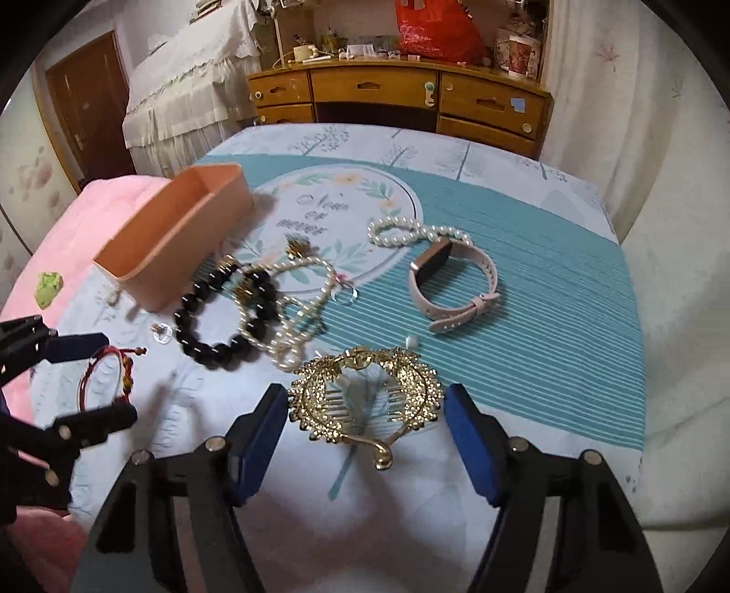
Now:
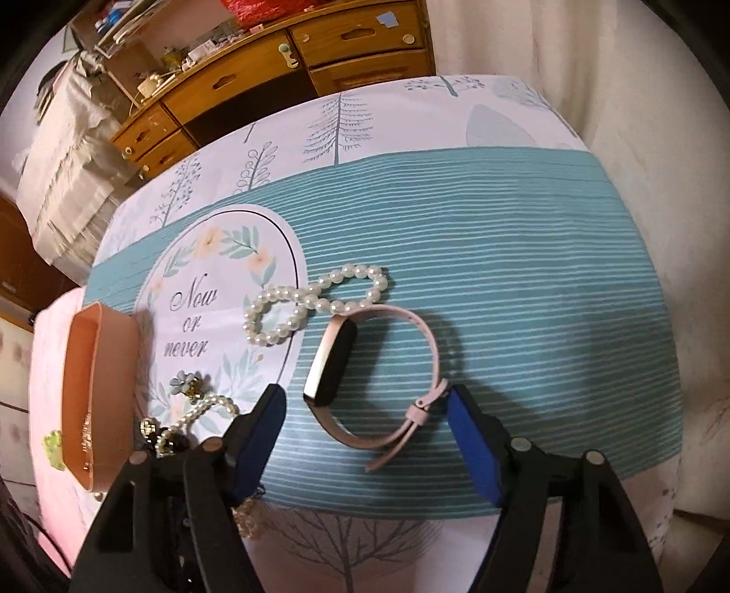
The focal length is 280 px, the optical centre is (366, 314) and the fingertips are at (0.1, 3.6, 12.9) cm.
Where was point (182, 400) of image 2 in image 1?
[279, 255]
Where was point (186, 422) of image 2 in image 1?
[277, 268]
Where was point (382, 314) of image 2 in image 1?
[468, 255]
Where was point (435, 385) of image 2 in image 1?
[489, 296]
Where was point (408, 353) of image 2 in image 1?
[473, 283]
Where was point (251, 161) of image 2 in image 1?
[395, 151]
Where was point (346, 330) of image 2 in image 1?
[447, 249]
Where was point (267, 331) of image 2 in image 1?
[383, 238]
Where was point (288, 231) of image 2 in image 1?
[415, 199]
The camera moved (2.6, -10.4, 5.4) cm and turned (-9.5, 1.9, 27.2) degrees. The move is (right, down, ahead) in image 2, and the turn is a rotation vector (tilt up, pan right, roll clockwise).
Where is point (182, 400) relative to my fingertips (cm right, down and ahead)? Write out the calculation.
Same point in image 1: (279, 255)
Lens distortion: too large to triangulate
Depth by eye ≈ 15.9 cm
Right of the camera ≈ -12.9 cm
Down from the camera ≈ 6.1 cm
From the fingertips = (right, down, depth) - fingertips = (-12.9, 6.1, 15.9) - (0.1, 3.6, 12.9) = (-13.0, 2.5, 3.0) cm
Would closing now pinch that exact spot? no
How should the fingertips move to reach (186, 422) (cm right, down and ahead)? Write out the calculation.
Same point in image 1: (277, 268)
Lens distortion: too large to triangulate
Depth by eye ≈ 15.1 cm
Right of the camera ≈ -12.2 cm
Down from the camera ≈ 7.3 cm
From the fingertips = (right, down, depth) - fingertips = (-12.2, 7.3, 15.1) - (0.1, 3.6, 12.9) = (-12.3, 3.7, 2.2) cm
Would closing now pinch that exact spot? no
